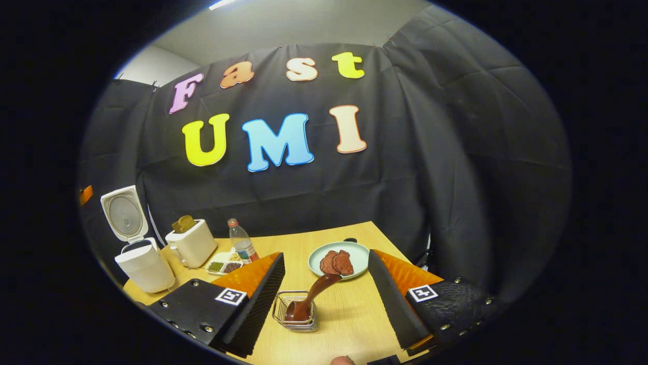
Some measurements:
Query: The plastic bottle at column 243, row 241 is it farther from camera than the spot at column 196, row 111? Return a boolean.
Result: False
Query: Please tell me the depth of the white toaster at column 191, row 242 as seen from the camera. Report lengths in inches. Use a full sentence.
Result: Relative to the camera, the white toaster at column 191, row 242 sits at a depth of 18.2in.
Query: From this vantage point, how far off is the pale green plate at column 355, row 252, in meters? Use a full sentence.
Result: The camera sees the pale green plate at column 355, row 252 at a depth of 0.515m.
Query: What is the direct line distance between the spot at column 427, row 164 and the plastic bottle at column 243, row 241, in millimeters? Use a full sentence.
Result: distance from the spot at column 427, row 164 to the plastic bottle at column 243, row 241 is roughly 874mm
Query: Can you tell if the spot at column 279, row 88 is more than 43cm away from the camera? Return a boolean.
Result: True
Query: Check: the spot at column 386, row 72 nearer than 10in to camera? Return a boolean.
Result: False
